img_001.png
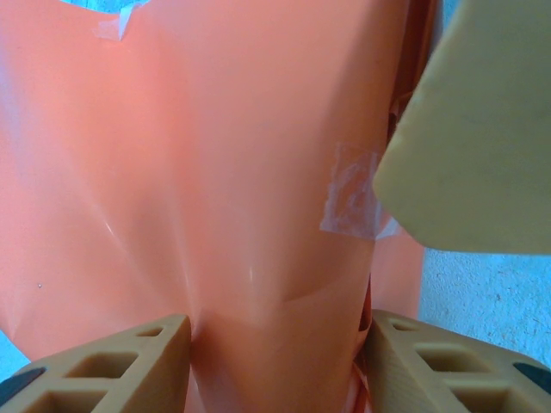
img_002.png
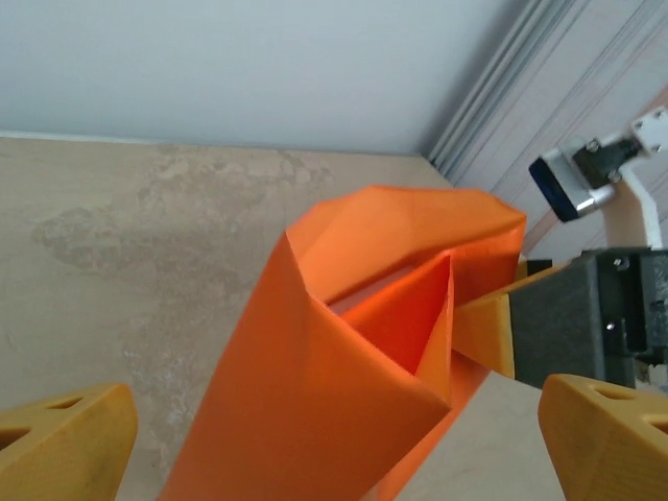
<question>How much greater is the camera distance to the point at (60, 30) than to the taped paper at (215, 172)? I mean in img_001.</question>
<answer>about 4.3 cm</answer>
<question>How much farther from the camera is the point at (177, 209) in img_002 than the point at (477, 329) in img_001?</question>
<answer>31.2 cm</answer>
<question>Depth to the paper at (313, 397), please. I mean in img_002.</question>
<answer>about 10.8 cm</answer>
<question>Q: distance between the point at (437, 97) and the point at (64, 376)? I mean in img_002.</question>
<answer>about 79.2 cm</answer>
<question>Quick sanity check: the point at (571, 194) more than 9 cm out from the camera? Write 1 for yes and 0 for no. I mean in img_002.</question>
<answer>1</answer>
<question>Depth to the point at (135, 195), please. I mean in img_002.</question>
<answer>about 41.5 cm</answer>
